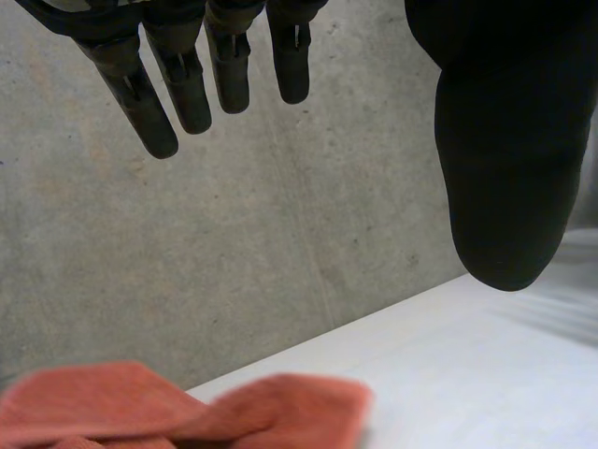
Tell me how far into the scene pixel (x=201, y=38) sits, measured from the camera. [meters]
Pixel (x=201, y=38) sits about 0.658 meters away.

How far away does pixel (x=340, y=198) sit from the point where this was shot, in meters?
I'd say 0.733 meters.

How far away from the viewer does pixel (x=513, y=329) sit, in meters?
It's about 0.510 meters away.

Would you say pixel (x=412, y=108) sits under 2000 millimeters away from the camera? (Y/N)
Y.

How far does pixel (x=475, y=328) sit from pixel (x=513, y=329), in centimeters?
approx 5.2 centimeters

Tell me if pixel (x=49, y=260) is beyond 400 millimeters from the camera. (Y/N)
Y.

